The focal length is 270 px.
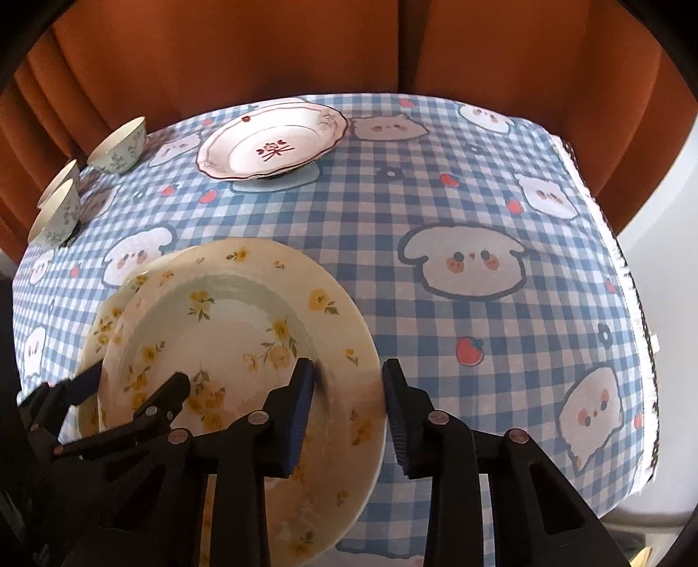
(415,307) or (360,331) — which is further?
(415,307)

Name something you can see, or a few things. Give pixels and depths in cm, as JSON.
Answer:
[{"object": "top flowered plate", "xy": [244, 349], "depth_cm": 15.2}, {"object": "checked tablecloth", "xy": [436, 217], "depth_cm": 23.2}]

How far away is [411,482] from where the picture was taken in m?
0.139

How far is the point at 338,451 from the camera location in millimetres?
100

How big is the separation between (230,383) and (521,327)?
217 mm

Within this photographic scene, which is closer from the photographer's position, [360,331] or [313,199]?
[360,331]

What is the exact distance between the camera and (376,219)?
9.07 inches

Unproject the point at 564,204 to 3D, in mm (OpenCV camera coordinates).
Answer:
(286, -124, 250)

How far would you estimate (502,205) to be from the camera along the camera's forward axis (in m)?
0.242

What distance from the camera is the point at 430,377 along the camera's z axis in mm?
170

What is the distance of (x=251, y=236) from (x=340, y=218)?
3.20 inches

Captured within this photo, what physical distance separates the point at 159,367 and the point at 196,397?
3.9 cm

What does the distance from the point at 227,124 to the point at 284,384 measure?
0.336 metres

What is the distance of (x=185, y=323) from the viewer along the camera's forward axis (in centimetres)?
15.9

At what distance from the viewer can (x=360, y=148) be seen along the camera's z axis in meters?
0.284

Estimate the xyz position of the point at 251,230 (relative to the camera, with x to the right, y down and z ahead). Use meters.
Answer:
(-0.088, -0.063, 0.230)

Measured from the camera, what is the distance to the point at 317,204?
0.241 m

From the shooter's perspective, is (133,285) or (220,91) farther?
(220,91)
